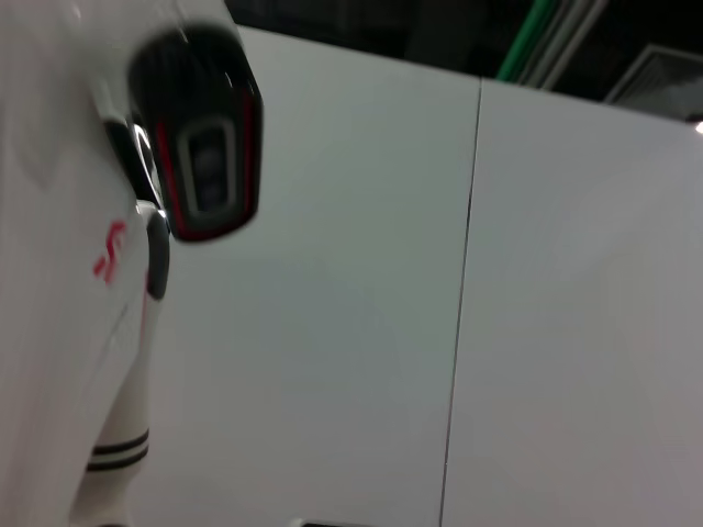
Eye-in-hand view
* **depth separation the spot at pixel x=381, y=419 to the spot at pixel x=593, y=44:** 1451 millimeters
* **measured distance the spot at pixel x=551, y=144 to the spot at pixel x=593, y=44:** 1518 millimeters
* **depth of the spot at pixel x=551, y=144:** 971 millimeters
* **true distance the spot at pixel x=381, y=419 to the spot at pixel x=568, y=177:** 441 millimeters
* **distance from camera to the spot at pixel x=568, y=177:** 963 millimeters
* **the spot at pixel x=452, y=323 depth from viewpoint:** 876 millimeters
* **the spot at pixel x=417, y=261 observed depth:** 890 millimeters
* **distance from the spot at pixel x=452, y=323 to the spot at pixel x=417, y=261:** 93 millimeters
